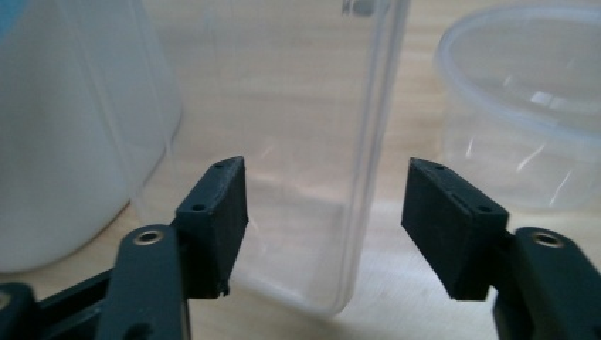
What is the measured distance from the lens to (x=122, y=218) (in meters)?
0.19

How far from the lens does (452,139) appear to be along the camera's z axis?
20.9 centimetres

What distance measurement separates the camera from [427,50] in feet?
0.93

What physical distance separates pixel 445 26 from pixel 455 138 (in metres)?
0.16

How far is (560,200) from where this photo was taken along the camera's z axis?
0.561 ft

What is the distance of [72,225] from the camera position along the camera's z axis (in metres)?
0.17

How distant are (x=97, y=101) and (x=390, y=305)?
0.606 ft

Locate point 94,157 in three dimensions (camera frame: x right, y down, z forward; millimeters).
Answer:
(-114, -7, 170)

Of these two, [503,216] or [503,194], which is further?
[503,194]

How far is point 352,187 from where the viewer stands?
0.19 meters

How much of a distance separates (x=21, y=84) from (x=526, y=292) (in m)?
0.18

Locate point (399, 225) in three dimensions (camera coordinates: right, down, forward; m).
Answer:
(0.055, 0.031, 0.171)

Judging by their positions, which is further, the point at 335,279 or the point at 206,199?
the point at 335,279

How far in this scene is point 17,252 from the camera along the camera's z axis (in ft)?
0.52

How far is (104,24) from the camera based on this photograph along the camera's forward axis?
0.539 feet

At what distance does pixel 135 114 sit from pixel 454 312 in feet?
0.69
